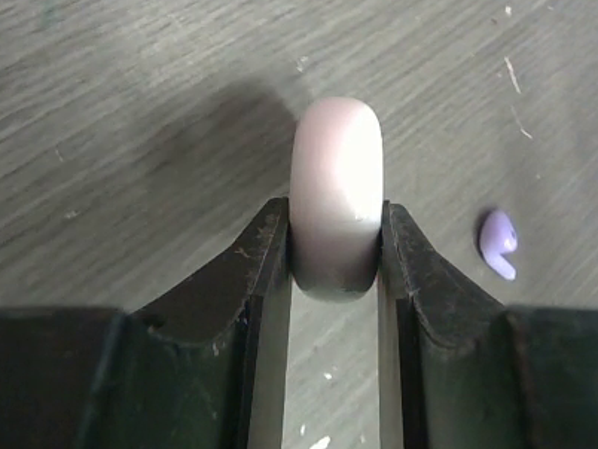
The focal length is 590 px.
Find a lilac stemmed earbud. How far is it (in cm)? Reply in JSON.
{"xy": [497, 234], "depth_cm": 22.4}
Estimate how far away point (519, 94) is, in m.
0.231
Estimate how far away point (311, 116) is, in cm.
12.9
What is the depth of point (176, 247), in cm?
15.4
